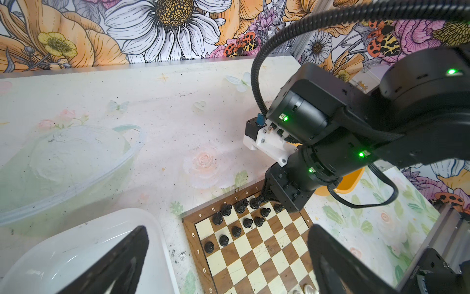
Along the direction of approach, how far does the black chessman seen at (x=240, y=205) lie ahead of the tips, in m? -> 0.17 meters
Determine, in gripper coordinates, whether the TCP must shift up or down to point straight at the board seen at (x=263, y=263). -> down
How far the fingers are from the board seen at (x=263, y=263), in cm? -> 25 centimeters
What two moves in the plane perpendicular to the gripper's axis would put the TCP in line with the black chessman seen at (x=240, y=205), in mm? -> right by 25 millimeters, then down by 155 millimeters
